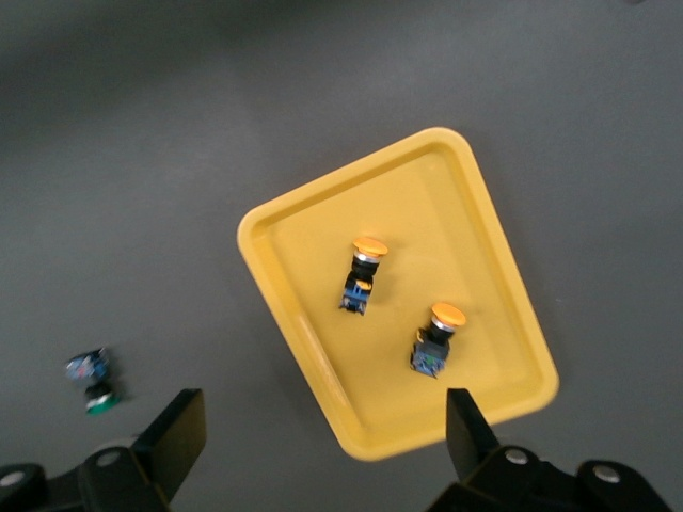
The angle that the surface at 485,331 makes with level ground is 0°.
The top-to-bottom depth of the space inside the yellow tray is 3cm.
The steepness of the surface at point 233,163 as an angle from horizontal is 0°.
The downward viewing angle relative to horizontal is 75°.
